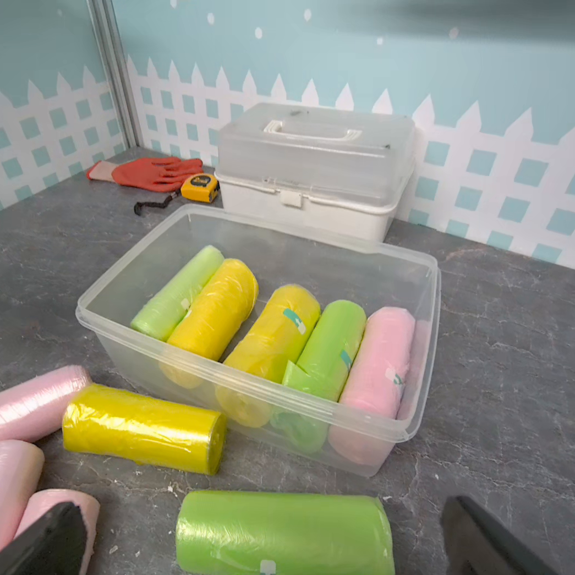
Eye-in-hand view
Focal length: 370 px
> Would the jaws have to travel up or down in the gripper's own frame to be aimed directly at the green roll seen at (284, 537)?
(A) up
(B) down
B
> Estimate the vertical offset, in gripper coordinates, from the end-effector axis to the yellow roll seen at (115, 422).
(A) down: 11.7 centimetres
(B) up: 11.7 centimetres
A
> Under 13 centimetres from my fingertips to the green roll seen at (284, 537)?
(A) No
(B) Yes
A
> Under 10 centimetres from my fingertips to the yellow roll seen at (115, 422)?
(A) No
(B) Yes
A
